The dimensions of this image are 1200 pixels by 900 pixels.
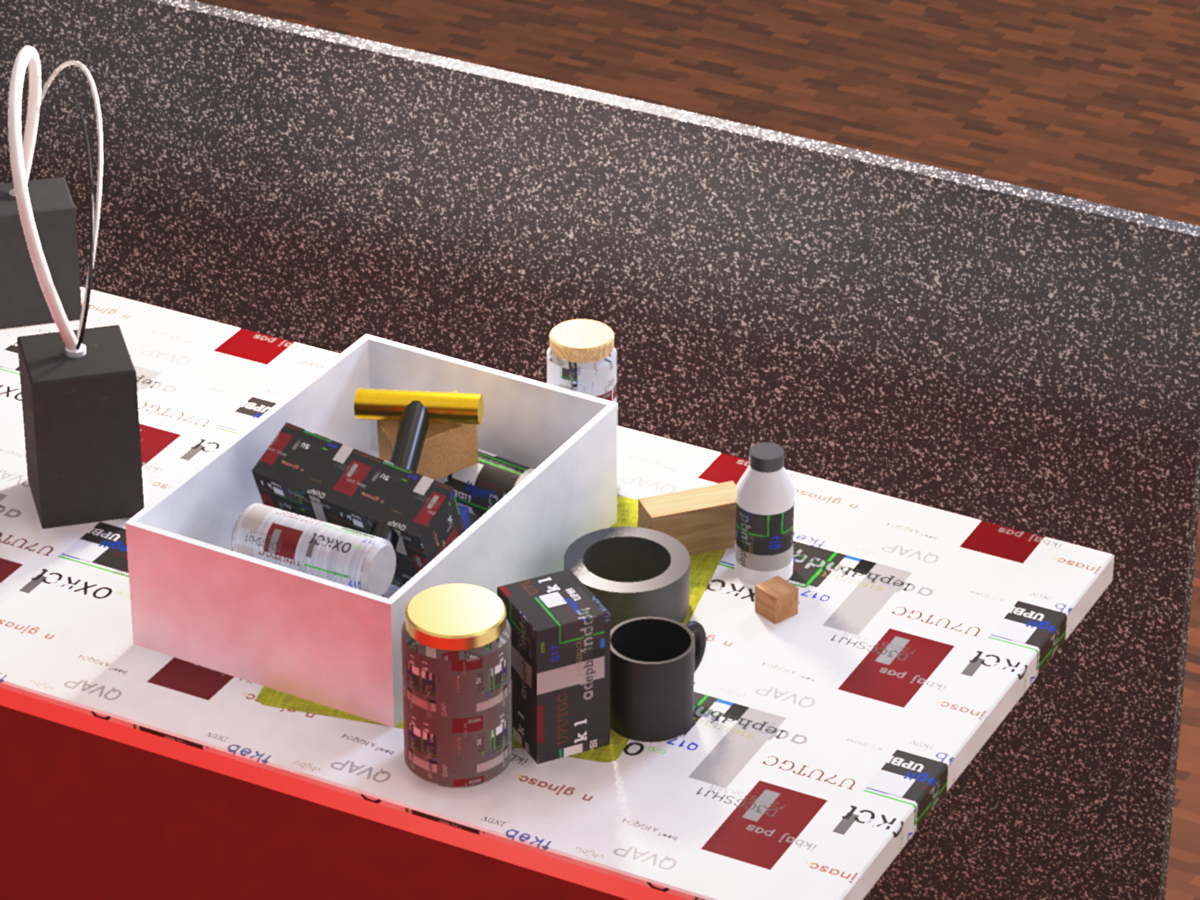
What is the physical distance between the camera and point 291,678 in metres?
3.454

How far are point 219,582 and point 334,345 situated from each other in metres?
0.799

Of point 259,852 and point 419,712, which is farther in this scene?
point 419,712

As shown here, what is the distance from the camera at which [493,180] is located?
402.6 centimetres

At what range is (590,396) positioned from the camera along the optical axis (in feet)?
12.006

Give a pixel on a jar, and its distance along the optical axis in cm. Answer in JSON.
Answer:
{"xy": [456, 685], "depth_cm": 329.0}

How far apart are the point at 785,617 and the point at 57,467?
2.158ft

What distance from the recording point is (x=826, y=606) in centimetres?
358.6

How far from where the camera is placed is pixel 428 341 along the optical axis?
4.154 metres

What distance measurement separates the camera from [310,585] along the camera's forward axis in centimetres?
339.6

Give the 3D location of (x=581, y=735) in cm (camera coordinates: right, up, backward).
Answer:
(-1.5, -23.2, -338.1)

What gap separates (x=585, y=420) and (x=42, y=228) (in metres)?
0.631

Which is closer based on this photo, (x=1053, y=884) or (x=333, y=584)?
(x=333, y=584)

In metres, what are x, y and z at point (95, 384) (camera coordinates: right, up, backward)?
(-0.441, 0.057, -3.634)

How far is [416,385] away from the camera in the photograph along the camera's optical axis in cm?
374.7

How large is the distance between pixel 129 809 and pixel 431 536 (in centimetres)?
48.0

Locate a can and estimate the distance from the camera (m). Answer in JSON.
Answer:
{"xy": [315, 548], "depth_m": 3.435}

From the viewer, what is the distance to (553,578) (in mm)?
3380

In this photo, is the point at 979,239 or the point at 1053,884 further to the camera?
the point at 1053,884
